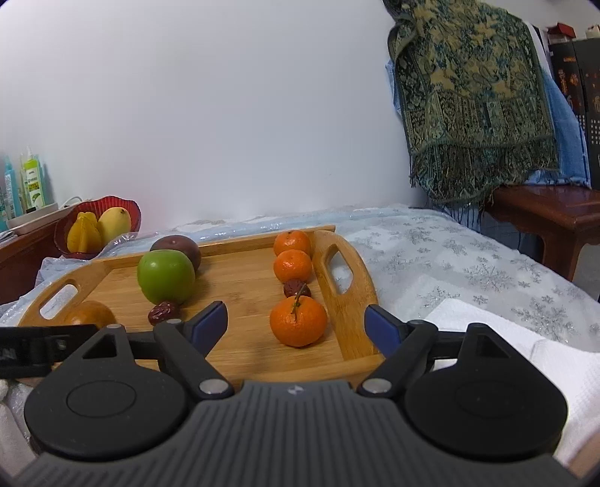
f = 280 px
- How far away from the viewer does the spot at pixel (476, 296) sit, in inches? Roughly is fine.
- 9 inches
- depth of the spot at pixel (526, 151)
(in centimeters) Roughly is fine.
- 57 centimeters
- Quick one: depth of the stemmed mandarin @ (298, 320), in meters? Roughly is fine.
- 0.18 meters
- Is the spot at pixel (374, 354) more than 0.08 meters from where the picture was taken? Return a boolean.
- true
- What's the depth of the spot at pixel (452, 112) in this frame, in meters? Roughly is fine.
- 0.55 meters
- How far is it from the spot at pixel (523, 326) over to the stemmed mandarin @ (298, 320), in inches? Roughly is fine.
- 7 inches
